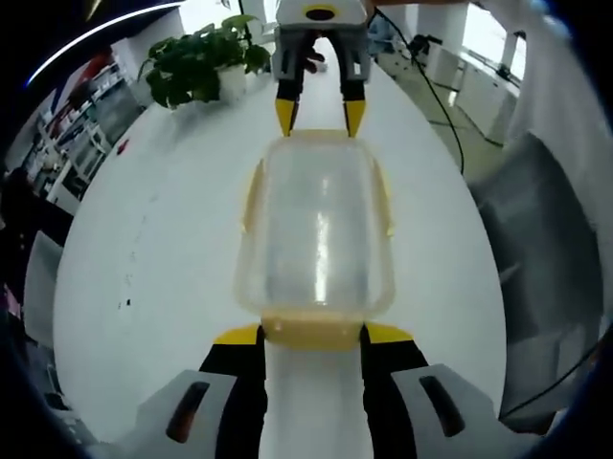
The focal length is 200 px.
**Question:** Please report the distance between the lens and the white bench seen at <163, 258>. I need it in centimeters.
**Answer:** 25 cm from the camera.

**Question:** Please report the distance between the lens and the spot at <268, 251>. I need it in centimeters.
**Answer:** I'd say 22 cm.

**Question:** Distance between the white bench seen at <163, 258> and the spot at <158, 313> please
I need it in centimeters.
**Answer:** About 9 cm.

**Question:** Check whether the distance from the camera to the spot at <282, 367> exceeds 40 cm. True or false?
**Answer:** false

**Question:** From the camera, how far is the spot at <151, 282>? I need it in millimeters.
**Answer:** 233 mm, roughly.

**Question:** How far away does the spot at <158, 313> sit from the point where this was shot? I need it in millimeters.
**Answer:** It's about 211 mm away.

